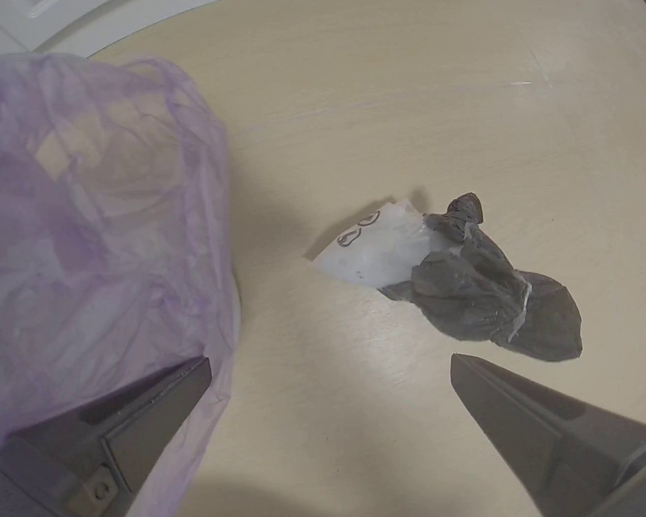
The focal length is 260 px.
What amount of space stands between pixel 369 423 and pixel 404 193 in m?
0.260

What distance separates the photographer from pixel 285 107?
27.4 centimetres

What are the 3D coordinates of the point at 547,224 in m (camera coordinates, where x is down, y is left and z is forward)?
(-0.039, -0.300, 0.281)

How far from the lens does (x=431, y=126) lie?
278 mm

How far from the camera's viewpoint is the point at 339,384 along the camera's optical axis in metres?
0.271

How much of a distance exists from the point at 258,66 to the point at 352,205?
218mm

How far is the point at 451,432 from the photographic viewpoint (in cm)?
27.3

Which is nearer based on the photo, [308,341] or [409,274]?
[409,274]

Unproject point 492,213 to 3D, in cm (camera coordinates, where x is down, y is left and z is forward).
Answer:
(-5.0, -20.4, 27.9)

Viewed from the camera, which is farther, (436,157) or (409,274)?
(436,157)

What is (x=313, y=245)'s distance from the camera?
0.892 ft

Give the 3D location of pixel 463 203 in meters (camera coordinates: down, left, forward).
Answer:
(-0.045, -0.120, 0.203)

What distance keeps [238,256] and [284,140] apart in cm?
13.9

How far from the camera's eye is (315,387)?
0.270m

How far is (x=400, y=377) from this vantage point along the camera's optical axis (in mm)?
273

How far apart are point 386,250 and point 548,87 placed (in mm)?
422

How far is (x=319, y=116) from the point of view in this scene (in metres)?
0.275

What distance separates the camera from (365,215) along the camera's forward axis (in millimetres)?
274

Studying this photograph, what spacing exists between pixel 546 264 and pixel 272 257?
345 mm

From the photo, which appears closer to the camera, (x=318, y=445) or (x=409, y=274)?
(x=409, y=274)

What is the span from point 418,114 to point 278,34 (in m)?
0.219
